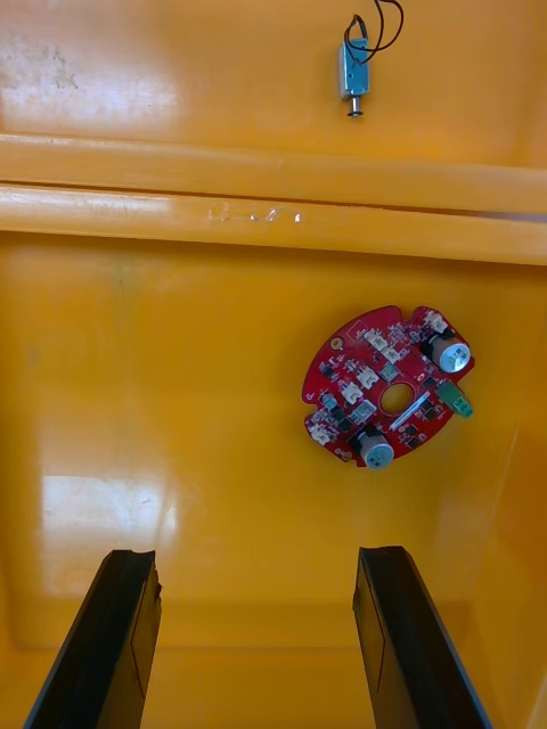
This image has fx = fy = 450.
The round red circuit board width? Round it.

Approx. 4 inches.

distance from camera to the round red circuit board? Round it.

Approx. 9 inches.

